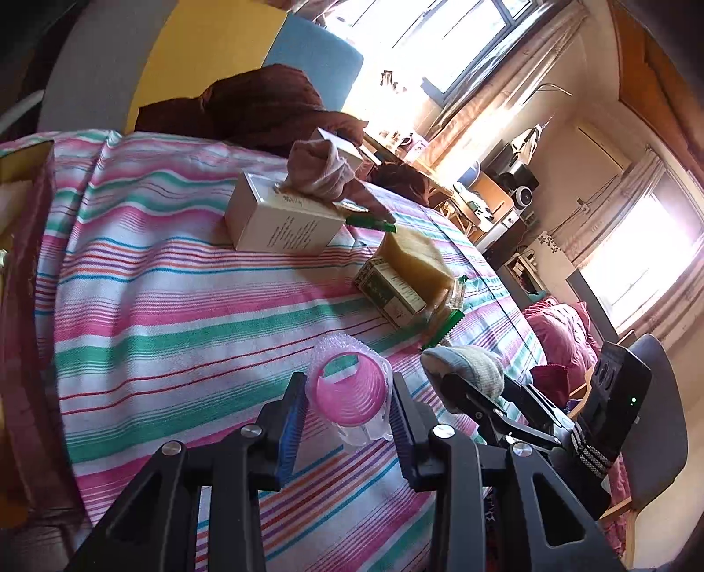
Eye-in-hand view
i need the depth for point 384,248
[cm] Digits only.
29.2
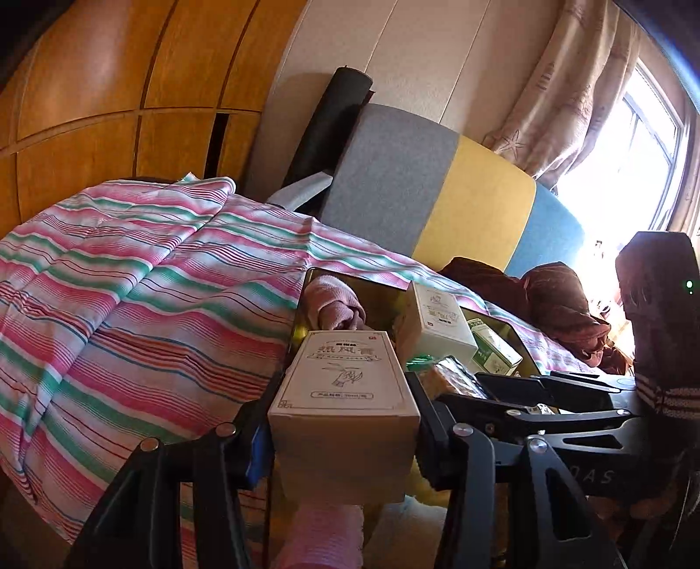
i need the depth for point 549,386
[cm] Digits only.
13.5
